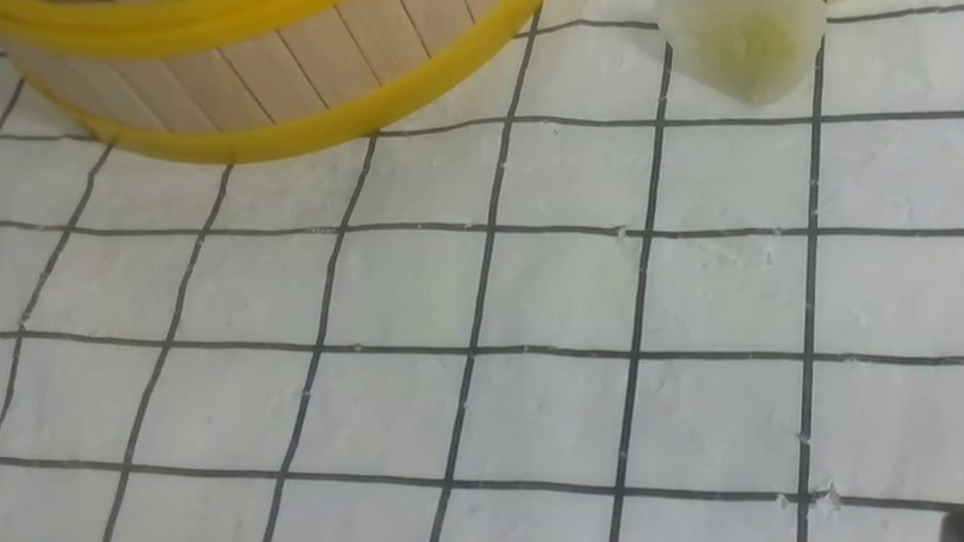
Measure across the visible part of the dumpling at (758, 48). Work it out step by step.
Actual size ≈ 4.7 cm
Opposite edges: (672, 48), (819, 48)
Apparent size = 819 − 672 = 147 px
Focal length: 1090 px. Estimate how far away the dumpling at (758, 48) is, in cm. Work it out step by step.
Distance = focal length × actual size / apparent size = 1090 × 4.7 / 147 = 34.9 cm
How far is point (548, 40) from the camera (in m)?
0.361
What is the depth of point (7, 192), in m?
0.372
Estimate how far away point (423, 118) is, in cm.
35.7
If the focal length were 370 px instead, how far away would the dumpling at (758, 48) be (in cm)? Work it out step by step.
Distance = focal length × actual size / apparent size = 370 × 4.7 / 147 = 11.8 cm
